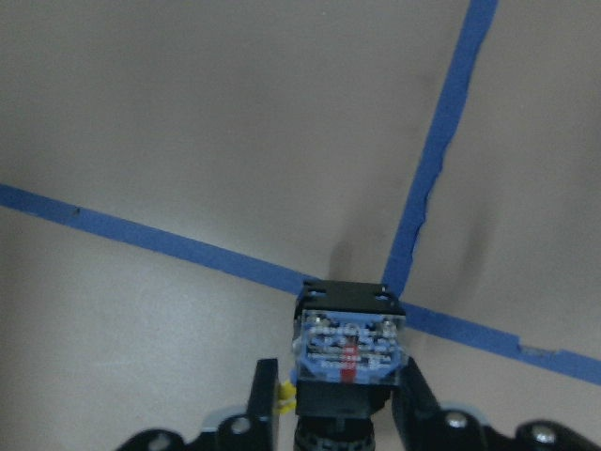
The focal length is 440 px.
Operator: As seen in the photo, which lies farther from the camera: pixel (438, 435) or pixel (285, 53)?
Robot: pixel (285, 53)
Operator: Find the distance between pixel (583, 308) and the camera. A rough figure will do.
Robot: ~0.17 m
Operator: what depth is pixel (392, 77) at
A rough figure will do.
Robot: ~0.17 m
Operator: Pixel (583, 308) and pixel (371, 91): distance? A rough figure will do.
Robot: ~0.12 m
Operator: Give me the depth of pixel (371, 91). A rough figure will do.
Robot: ~0.17 m
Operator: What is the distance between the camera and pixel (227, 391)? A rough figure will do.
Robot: ~0.19 m
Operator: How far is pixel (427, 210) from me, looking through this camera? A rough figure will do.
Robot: ~0.17 m
